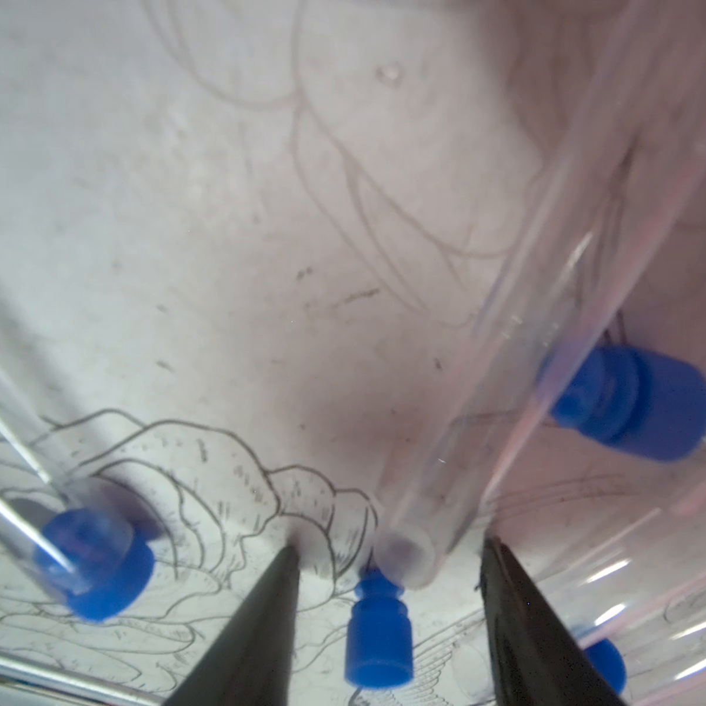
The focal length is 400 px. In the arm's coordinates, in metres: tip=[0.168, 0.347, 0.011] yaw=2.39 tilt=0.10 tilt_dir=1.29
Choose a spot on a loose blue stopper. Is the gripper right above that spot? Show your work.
Loose blue stopper: at (376, 637)
Spot straight below the gripper: (397, 571)
Gap right in the picture ≈ -0.004 m
Gap up in the picture ≈ -0.004 m
Picture right, in the arm's axes = (cos(yaw), sin(yaw)) = (cos(2.39), sin(2.39)) = (-0.731, 0.683)
Picture up, in the arm's axes = (-sin(yaw), cos(yaw)) = (-0.683, -0.731)
Move = gap right · picture right + gap up · picture up = -0.004 · (-0.731, 0.683) + (-0.004) · (-0.683, -0.731) = (0.006, 0.000) m
Goal = tip + move = (0.168, 0.347) + (0.006, 0.000) = (0.174, 0.347) m
Length of the move = √(0.006² + 0.000²) = 0.006 m
Lined up (within 0.02 m)? 0.006 < 0.02, so yes
